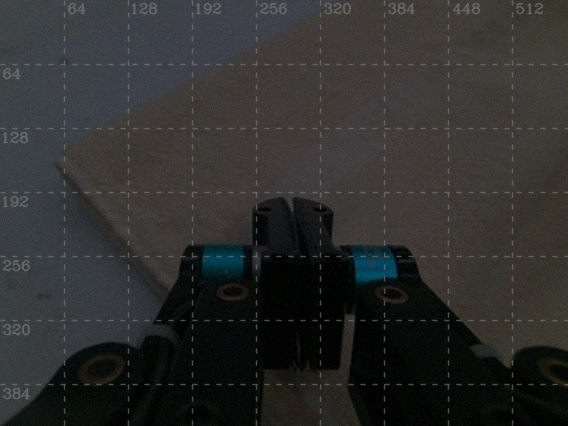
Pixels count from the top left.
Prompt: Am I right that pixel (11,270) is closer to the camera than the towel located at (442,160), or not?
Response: Yes

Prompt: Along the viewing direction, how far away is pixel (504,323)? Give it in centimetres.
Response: 15.1 cm

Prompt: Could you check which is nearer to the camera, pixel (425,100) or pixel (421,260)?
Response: Pixel (421,260)

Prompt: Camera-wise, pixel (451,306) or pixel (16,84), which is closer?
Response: Pixel (451,306)

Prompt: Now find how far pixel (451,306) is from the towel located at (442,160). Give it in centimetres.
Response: 8.0 cm

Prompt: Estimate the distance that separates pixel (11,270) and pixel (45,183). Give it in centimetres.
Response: 4.3 cm

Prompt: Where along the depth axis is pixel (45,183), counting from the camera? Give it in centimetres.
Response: 16.5 cm

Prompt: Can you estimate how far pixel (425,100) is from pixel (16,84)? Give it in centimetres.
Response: 22.6 cm

